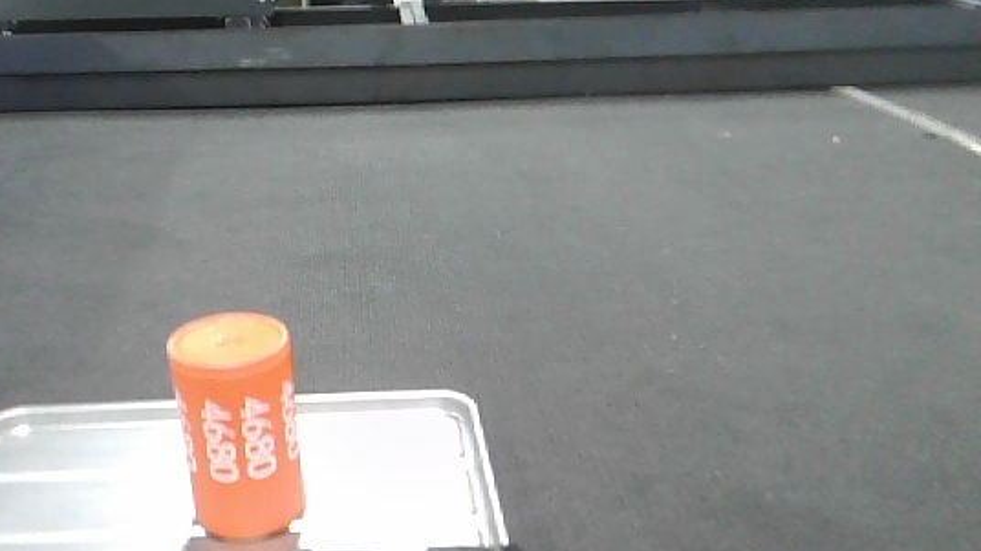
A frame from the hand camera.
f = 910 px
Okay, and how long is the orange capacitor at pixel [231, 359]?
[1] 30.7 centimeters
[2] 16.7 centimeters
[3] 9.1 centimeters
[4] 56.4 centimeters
[3]

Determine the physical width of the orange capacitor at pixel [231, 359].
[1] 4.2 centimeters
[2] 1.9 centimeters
[1]

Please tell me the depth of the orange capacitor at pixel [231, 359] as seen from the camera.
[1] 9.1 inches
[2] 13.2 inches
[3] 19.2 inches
[2]

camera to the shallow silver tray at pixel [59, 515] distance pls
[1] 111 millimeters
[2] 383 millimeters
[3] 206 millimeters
[2]

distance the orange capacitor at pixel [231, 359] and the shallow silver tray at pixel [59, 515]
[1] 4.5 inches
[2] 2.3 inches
[1]

